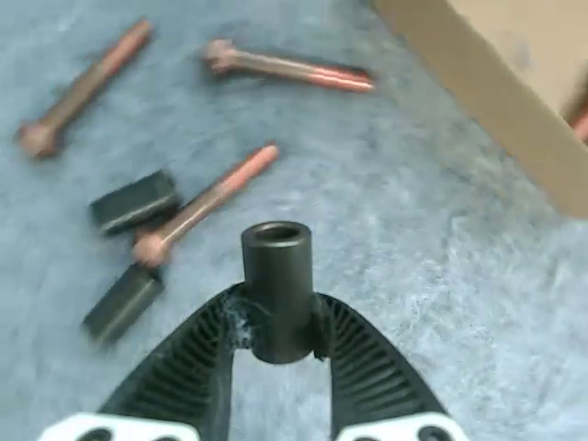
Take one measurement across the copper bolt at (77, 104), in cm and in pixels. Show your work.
Actual size ≈ 6.8 cm
Edges: (26, 150), (146, 43)
Apparent size = √((146 - 26)² + (150 - 43)²) = 161 px
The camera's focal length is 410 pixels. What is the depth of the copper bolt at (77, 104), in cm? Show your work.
Depth = focal length × actual size / apparent size = 410 × 6.8 / 161 = 17.3 cm
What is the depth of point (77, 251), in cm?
18.9
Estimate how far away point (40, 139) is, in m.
0.175
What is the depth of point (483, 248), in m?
0.192
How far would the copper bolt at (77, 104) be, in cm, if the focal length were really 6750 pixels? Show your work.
Depth = focal length × actual size / apparent size = 6750 × 6.8 / 161 = 285.1 cm
